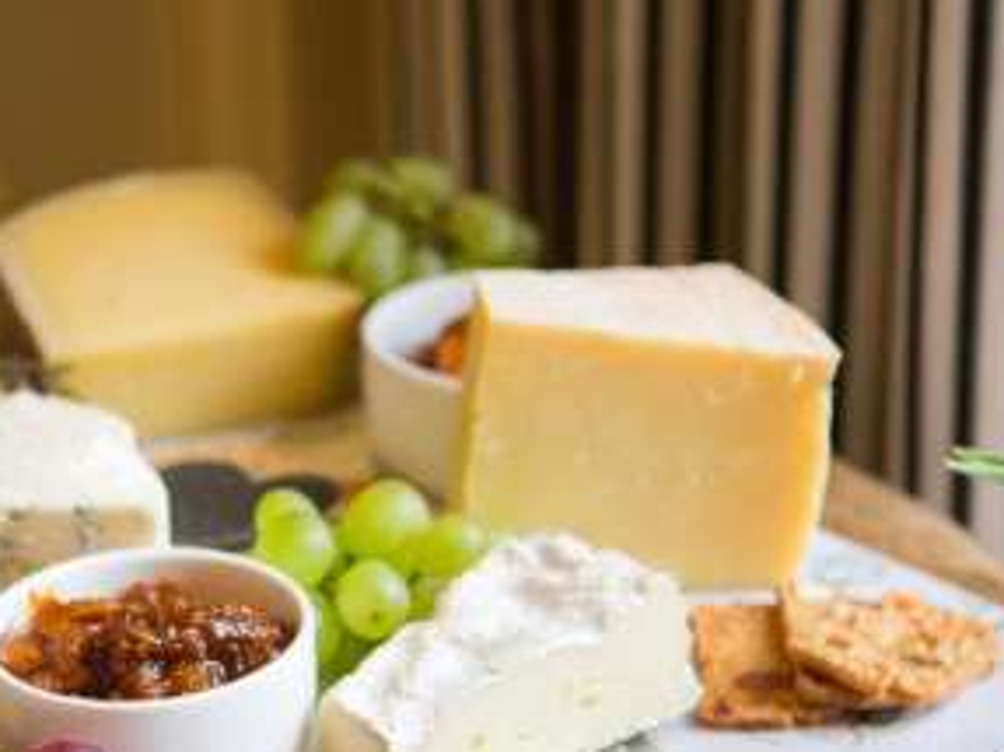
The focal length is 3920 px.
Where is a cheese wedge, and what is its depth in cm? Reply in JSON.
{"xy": [648, 417], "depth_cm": 108.4}
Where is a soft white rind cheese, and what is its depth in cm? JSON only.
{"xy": [508, 683], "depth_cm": 98.9}
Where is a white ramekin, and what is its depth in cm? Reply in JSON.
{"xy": [169, 729], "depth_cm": 97.0}
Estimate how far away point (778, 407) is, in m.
1.07
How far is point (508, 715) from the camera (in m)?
0.99
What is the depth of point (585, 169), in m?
1.40
